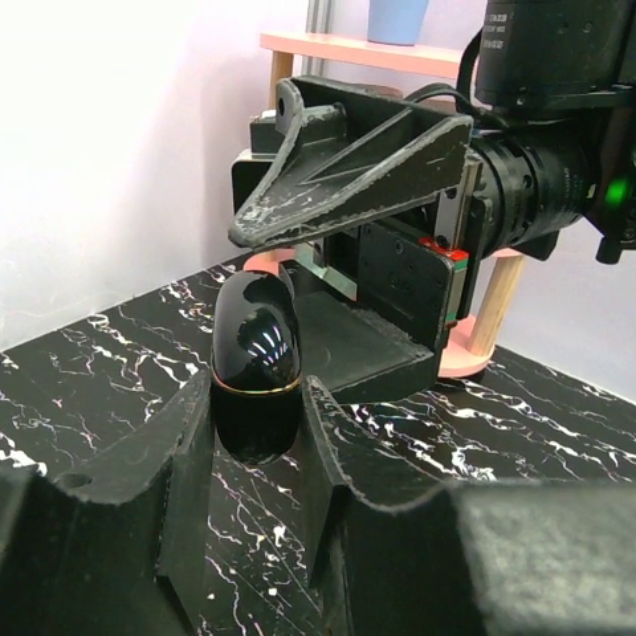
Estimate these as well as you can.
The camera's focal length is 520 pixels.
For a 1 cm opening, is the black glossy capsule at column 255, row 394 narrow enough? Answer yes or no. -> No
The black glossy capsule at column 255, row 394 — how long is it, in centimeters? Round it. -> 5
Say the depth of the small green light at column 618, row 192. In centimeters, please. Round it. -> 23
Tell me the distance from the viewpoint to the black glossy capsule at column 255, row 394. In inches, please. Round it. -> 5
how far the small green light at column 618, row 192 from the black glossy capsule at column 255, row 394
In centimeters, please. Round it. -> 20
